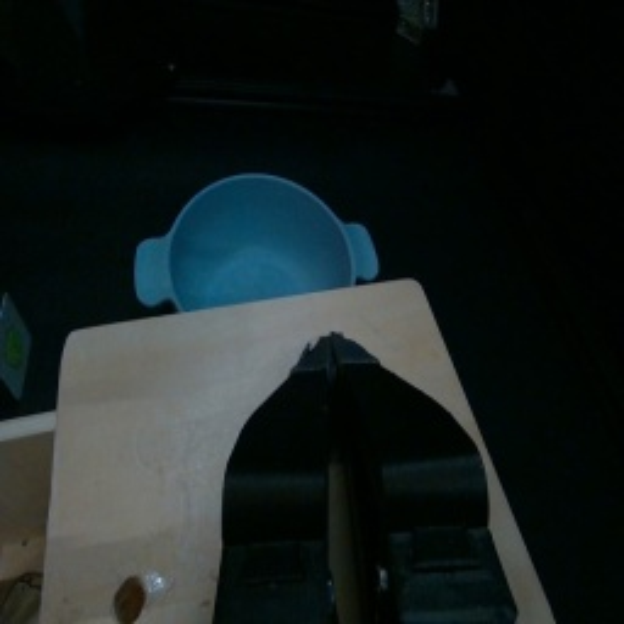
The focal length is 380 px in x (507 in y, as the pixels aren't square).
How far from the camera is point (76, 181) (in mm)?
318

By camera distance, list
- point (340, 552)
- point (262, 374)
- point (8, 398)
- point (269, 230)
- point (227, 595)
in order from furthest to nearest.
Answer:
point (269, 230), point (8, 398), point (262, 374), point (340, 552), point (227, 595)

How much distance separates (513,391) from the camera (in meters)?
0.30

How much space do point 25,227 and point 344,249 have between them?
244mm

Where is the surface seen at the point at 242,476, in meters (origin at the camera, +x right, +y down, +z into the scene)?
(-0.013, 0.023, 0.072)

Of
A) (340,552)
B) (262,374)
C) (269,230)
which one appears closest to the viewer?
(340,552)

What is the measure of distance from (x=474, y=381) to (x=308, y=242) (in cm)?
15.1

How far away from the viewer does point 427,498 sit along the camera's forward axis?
0.232 feet

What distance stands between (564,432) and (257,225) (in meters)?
0.26

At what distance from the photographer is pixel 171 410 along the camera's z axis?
0.424 feet

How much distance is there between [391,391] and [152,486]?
0.08 meters

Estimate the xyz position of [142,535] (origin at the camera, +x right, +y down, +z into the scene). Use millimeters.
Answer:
(-50, 49, 111)

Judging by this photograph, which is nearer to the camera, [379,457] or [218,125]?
[379,457]

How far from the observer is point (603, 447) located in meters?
0.29

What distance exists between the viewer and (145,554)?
0.359 feet

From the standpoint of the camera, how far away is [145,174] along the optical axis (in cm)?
33.4

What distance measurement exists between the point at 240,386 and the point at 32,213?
26.1cm

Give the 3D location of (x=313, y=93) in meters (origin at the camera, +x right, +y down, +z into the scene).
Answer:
(0.002, -0.180, 0.419)

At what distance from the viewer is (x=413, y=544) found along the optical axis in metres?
0.07

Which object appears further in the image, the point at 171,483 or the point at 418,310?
the point at 418,310

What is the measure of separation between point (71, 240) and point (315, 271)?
0.617 ft

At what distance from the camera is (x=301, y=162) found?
0.38 m

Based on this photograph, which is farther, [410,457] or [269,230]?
[269,230]
